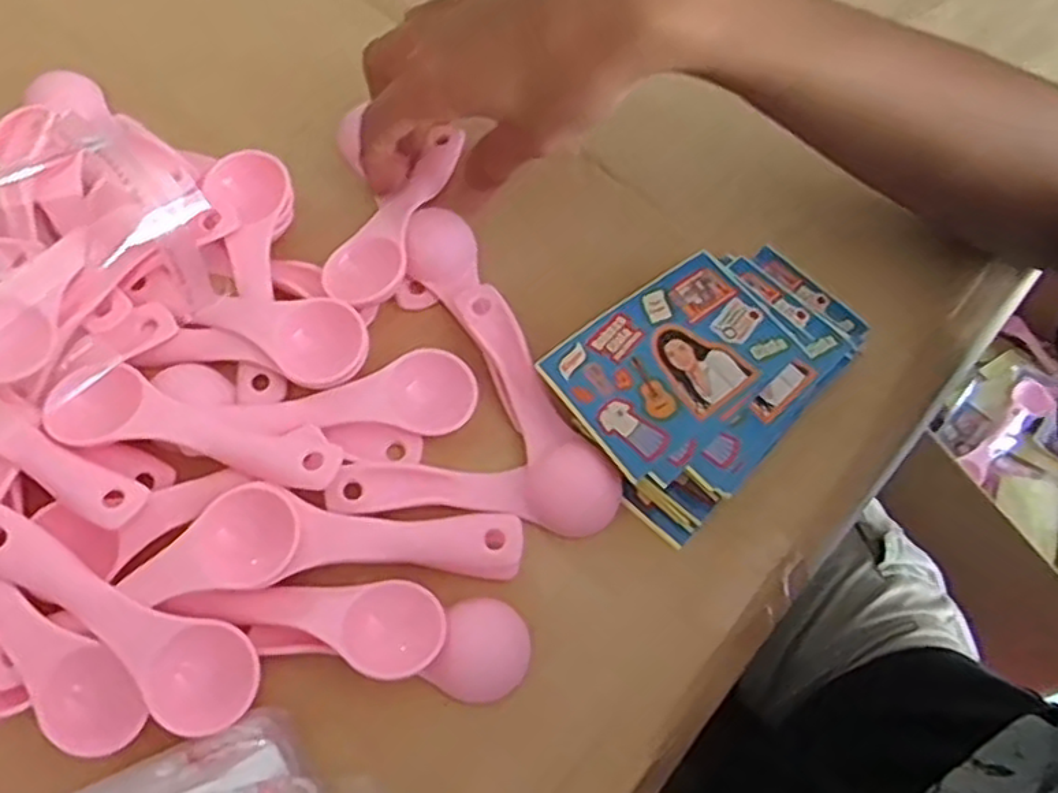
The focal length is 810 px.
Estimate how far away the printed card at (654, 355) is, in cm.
32.3
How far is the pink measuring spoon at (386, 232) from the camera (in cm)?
35.8
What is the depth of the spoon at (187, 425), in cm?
30.2
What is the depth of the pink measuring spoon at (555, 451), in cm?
32.7
